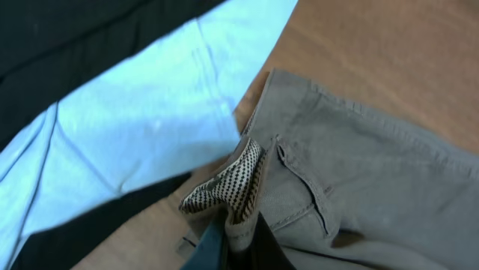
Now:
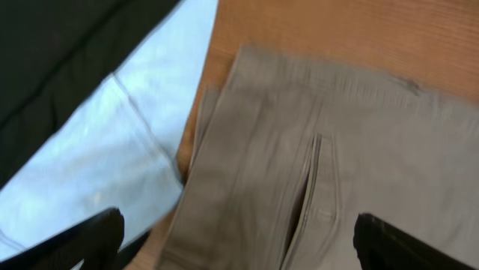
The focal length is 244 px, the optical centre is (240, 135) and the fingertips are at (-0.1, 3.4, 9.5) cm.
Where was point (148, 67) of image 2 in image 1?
[228, 24]
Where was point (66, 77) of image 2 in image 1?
[156, 9]
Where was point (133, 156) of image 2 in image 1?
[197, 97]
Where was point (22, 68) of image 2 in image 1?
out of view
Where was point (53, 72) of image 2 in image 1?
[146, 1]
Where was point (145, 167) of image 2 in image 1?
[206, 110]
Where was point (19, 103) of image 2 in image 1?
[109, 19]
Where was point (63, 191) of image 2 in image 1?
[128, 108]
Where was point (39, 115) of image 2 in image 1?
[123, 35]
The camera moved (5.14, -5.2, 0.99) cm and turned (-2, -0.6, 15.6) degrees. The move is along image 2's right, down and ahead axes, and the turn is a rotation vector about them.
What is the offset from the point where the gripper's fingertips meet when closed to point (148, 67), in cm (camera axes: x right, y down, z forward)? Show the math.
In image 1: (228, 24)
Lens distortion: small
With the camera's turn undone = (228, 24) rotated by (2, 0.6, -15.6) degrees = (199, 21)
Parallax in x = 199 - 148 = 51 px
Pixels from centre = 199 - 240 = -41 px
Depth = (focal length · move right - pixels from centre · move ahead) / parallax = (244 · 5.14 - (-41) · 0.99) / 51 = (1254.16 - (-40.59)) / 51 = 1294.75 / 51 = 25.4 cm
Right of the camera = (x - centre x) · depth / focal length = (148 - 240) · 25.4 / 244 = -9.6 cm
Down from the camera = (y - centre y) · depth / focal length = (67 - 135) · 25.4 / 244 = -7.1 cm
Offset = (right, down, depth) - fingertips = (-9.6, -7.1, 25.4) - (-0.1, 3.4, 9.5) = (-9.5, -10.5, 15.9) cm
Is that point where the fingertips would close? no
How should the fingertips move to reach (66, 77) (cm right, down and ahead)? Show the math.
In image 1: (156, 9)
Lens distortion: small
With the camera's turn undone = (156, 9) rotated by (2, 0.6, -15.6) degrees = (125, 26)
Parallax in x = 125 - 66 = 59 px
Pixels from centre = 125 - 240 = -115 px
Depth = (focal length · move right - pixels from centre · move ahead) / parallax = (244 · 5.14 - (-115) · 0.99) / 59 = (1254.16 - (-113.85)) / 59 = 1368.01 / 59 = 23.2 cm
Right of the camera ≈ -16.8 cm
Down from the camera ≈ -5.6 cm
Offset = (right, down, depth) - fingertips = (-16.8, -5.6, 23.2) - (-0.1, 3.4, 9.5) = (-16.7, -9.0, 13.7) cm
Is that point where the fingertips would close? no
